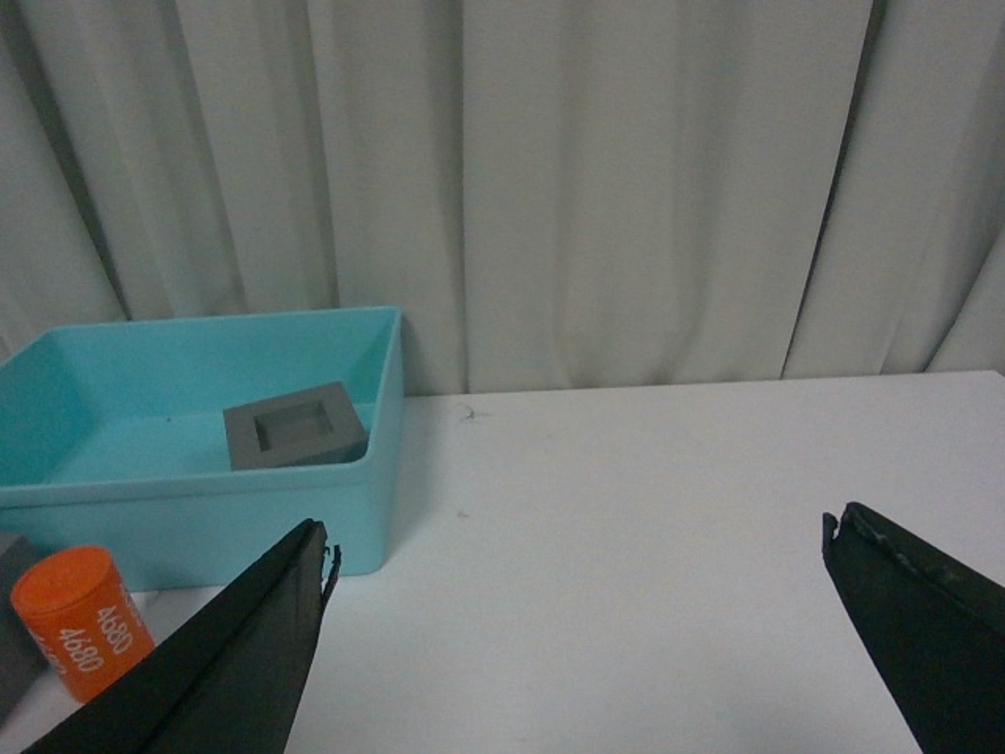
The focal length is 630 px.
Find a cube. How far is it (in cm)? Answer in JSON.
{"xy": [296, 429], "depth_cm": 46.0}
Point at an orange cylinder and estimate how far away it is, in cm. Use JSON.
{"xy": [79, 621], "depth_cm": 32.0}
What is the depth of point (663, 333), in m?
0.611
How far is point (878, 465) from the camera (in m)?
0.521
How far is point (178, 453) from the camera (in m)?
0.551
